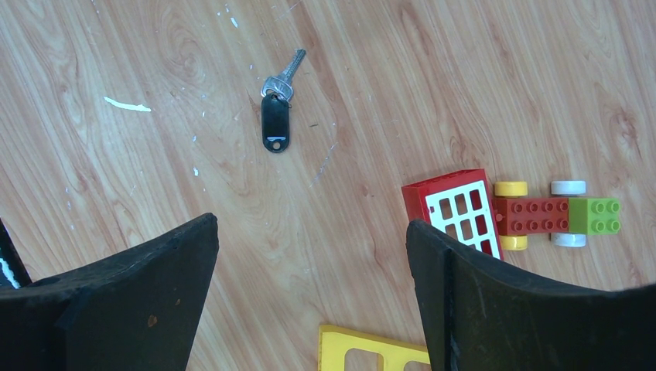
the point at (288, 200) depth (from camera) - 278 millimetres.
the point at (27, 63)/the red-green toy car @ (553, 217) farther from lens - The red-green toy car @ (553, 217).
which nearer the point at (515, 334) vs the key @ (277, 116) - The point at (515, 334).
viewer distance to the point at (189, 88) - 262 millimetres.
